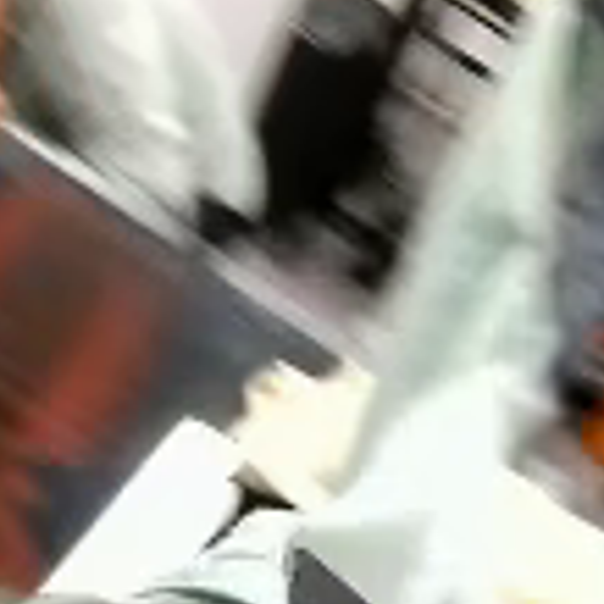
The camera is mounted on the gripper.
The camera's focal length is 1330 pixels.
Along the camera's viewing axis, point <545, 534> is 112.8 centimetres out.
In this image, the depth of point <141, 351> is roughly 114.0 centimetres.
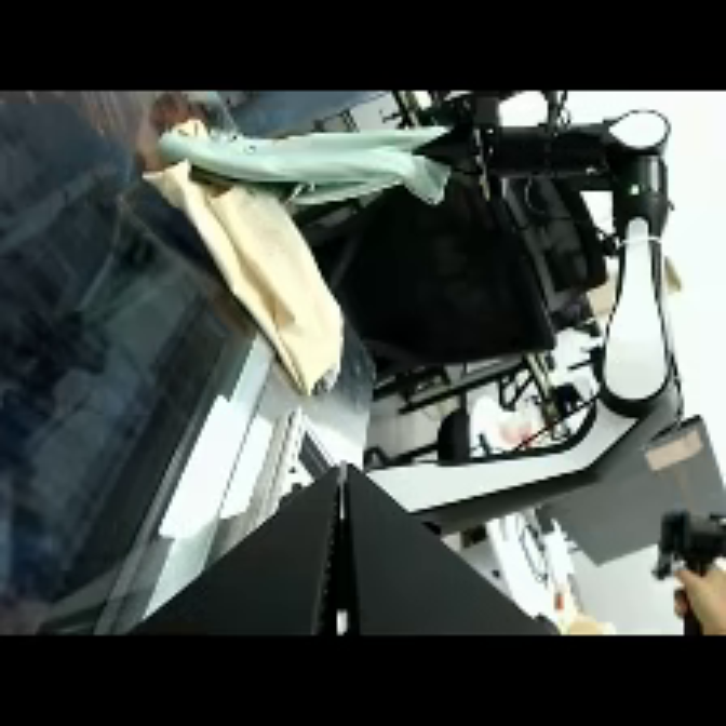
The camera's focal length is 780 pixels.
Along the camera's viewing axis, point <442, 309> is 177.1 centimetres out.
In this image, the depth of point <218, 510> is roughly 74.7 centimetres.
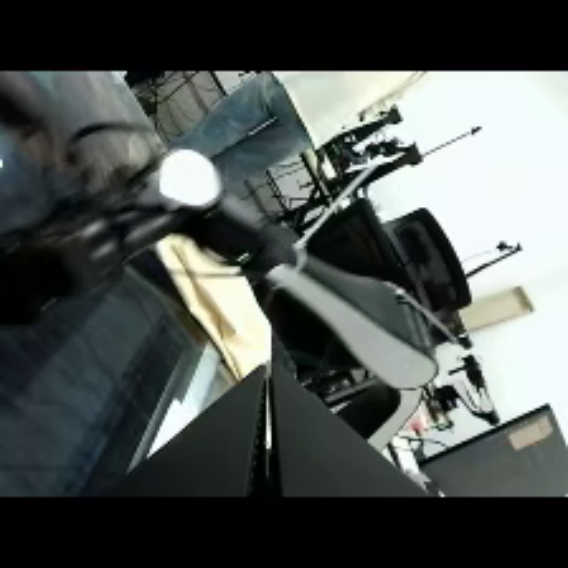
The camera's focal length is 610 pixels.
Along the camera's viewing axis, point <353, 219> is 173.2 centimetres out.
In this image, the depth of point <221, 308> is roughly 100.9 centimetres.
